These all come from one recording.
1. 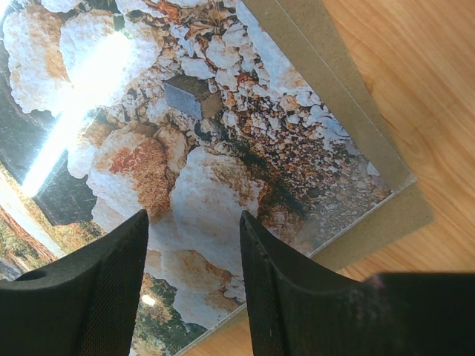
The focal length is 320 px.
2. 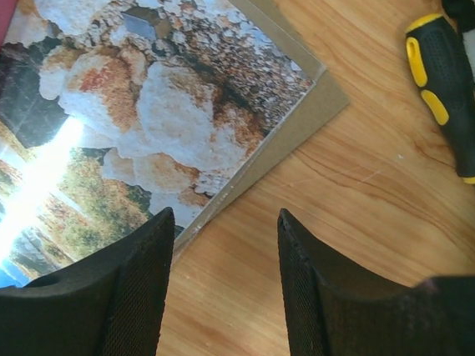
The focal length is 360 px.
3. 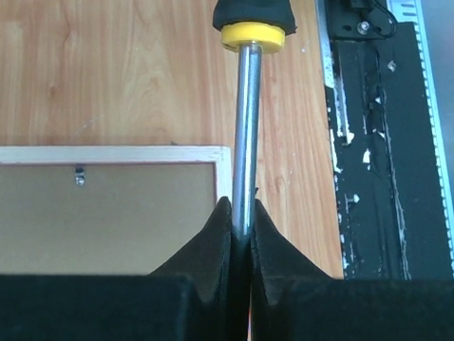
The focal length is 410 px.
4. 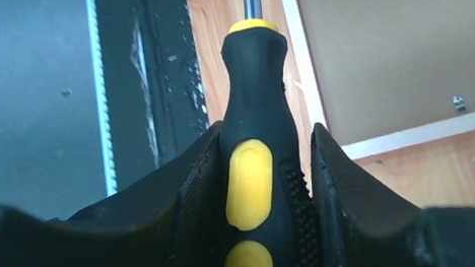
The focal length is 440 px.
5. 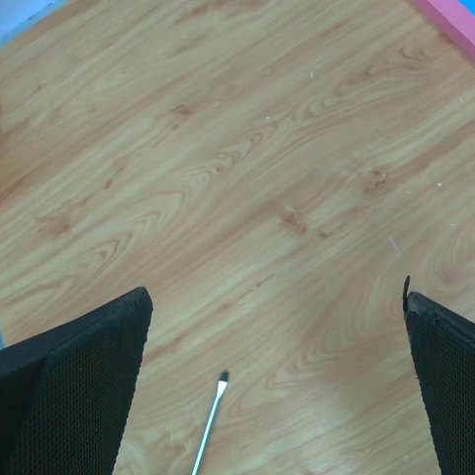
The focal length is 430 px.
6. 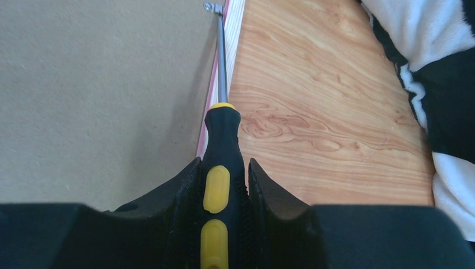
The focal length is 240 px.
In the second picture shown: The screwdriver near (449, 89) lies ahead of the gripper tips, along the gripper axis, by 87 mm.
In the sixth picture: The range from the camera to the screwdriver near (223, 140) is 129 mm.
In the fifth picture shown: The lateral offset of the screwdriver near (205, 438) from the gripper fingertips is 62 mm to the left.
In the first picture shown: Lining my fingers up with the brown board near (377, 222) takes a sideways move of 87 mm to the right.
